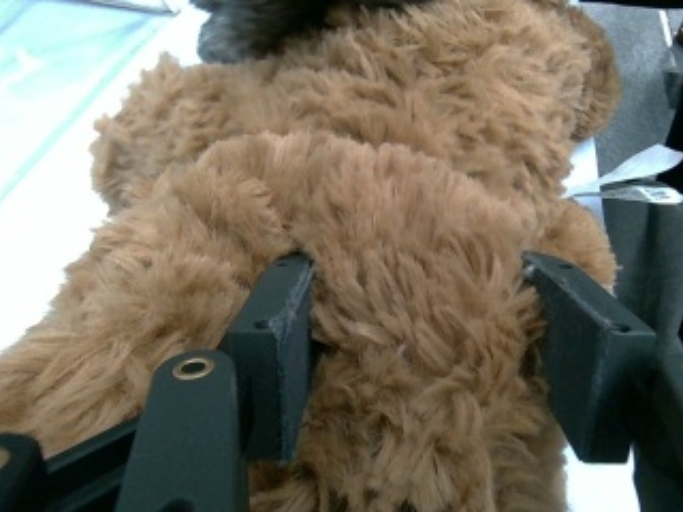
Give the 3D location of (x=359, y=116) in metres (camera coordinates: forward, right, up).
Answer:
(0.127, 0.005, 0.038)

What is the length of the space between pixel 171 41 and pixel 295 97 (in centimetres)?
23.8

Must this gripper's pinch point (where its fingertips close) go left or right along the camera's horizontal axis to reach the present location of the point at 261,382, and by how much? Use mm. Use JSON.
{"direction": "left", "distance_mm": 30}

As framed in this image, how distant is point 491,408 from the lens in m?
0.083

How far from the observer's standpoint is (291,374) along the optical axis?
0.248 ft

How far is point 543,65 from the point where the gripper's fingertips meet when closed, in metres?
0.087

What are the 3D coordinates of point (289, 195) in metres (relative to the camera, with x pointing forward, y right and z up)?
(0.103, -0.011, 0.013)

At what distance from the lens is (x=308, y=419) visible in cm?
8.8

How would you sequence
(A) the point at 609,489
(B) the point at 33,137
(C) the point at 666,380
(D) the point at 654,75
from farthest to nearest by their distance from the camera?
(D) the point at 654,75 → (B) the point at 33,137 → (A) the point at 609,489 → (C) the point at 666,380

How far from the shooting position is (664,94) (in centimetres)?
126.8

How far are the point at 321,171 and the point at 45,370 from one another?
0.211ft

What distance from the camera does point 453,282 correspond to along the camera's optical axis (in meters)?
0.090

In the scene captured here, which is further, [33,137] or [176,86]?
[33,137]

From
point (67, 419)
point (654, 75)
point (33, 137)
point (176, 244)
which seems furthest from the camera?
point (654, 75)

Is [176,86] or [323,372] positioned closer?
[323,372]

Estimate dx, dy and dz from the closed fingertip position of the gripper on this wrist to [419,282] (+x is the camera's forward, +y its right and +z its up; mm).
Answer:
(-22, -3, 2)

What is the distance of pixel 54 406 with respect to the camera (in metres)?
0.081

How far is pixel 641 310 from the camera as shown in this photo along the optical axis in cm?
29.5

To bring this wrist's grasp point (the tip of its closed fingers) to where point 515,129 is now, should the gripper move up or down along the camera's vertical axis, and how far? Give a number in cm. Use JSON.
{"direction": "up", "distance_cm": 4.3}

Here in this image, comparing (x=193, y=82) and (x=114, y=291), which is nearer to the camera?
(x=114, y=291)

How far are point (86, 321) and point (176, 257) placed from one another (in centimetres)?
2.0

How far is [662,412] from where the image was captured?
0.059 metres

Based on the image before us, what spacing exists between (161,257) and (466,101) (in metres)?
0.090

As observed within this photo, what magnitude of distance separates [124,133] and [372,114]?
0.092 meters

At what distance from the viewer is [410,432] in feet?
0.270

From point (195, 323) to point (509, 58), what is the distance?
0.117 meters

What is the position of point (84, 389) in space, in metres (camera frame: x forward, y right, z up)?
(0.083, -0.044, -0.023)
